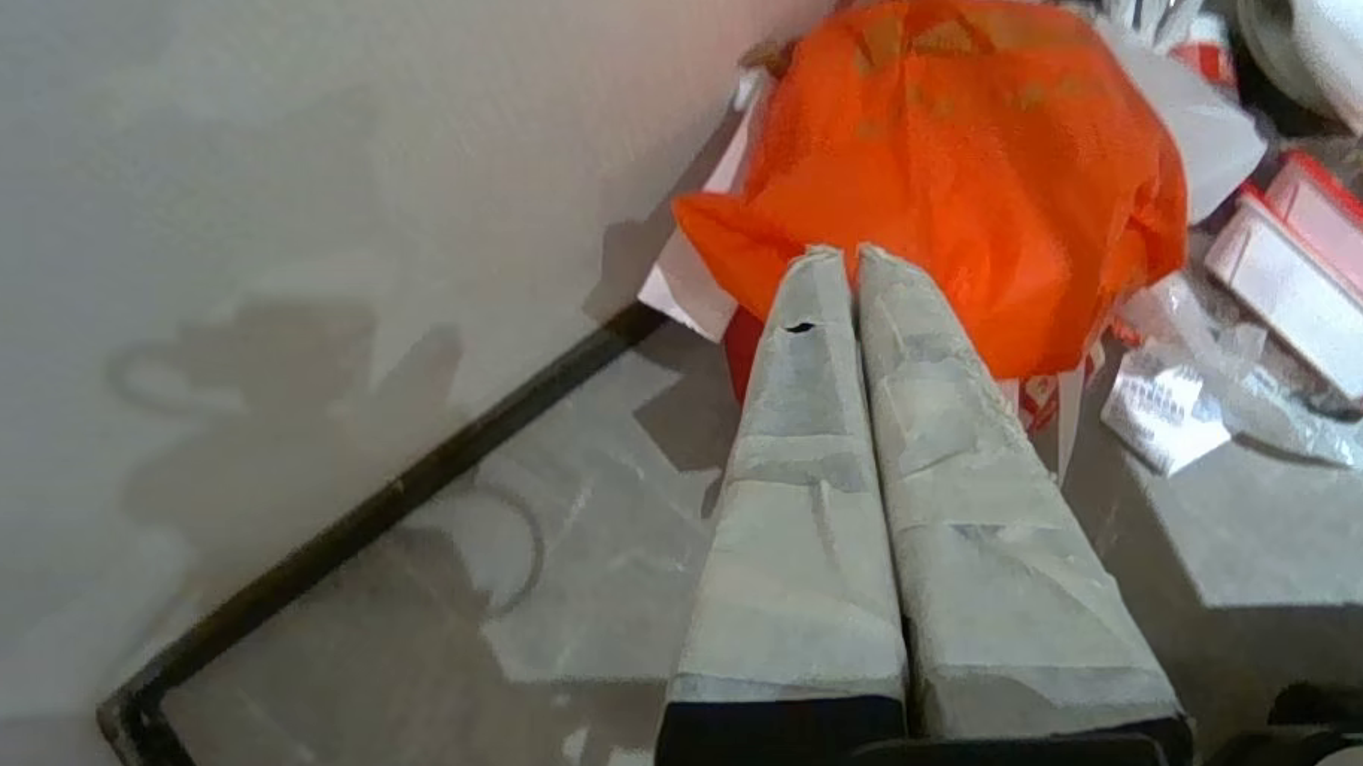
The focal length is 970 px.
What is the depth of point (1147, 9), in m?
0.730
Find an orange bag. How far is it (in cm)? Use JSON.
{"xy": [965, 146], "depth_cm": 43.4}
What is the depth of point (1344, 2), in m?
0.681
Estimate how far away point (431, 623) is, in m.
0.672
